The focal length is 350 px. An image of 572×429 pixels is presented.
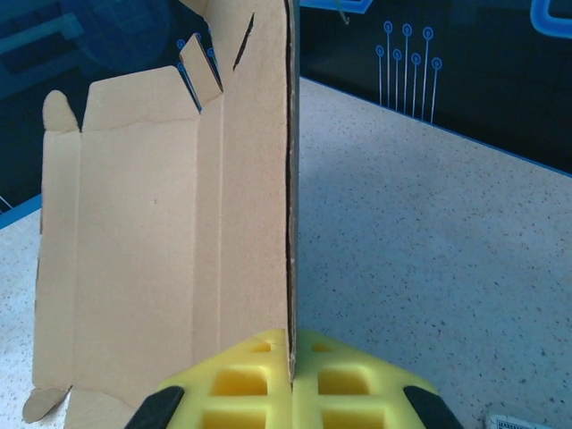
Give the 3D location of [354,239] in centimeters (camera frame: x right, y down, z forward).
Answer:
(8.0, 2.6, 41.8)

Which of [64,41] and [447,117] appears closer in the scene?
[447,117]

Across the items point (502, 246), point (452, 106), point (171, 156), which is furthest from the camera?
point (452, 106)

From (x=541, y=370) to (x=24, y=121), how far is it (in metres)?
0.818

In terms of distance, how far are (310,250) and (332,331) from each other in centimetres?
10.6

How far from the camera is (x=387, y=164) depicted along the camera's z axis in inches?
19.75

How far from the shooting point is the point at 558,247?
35.1 centimetres

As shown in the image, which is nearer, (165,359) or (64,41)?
(165,359)

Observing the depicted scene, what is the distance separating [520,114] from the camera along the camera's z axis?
44.2cm

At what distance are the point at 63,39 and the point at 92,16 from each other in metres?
0.065

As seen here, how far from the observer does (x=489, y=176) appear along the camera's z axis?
1.444 ft

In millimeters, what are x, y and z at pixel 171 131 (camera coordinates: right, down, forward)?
(-104, -77, 311)

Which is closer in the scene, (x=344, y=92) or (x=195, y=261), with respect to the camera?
(x=195, y=261)

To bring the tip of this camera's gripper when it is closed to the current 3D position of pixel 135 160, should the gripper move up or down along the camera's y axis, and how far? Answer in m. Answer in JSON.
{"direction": "up", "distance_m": 0.088}

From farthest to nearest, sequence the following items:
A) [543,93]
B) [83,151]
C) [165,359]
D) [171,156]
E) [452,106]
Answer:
[452,106] → [543,93] → [83,151] → [171,156] → [165,359]

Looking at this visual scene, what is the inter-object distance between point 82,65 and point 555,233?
769 millimetres

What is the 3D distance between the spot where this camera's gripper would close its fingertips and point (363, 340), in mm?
261

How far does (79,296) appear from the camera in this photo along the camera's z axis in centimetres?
33.3

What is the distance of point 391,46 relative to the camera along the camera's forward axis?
1.807 ft

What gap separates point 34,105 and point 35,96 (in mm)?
18

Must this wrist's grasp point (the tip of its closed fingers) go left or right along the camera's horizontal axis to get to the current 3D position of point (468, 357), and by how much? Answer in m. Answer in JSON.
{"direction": "right", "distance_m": 0.155}

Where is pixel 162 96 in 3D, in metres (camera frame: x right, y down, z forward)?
(-0.112, -0.109, 0.313)

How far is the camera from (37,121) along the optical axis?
63.5cm

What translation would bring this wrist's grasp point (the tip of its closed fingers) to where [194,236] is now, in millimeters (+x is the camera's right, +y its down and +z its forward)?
(-79, -19, 199)

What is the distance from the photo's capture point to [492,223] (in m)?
0.389

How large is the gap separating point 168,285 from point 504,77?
1.510ft

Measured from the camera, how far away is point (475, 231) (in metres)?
0.387
